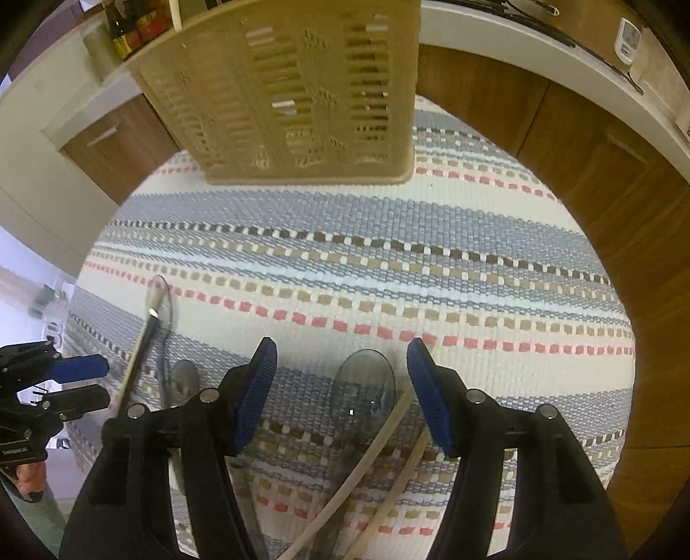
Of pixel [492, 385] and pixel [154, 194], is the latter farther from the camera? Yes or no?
yes
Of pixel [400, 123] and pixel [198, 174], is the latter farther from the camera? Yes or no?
yes
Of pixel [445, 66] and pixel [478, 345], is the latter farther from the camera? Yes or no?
no
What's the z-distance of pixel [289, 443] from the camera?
0.132 m
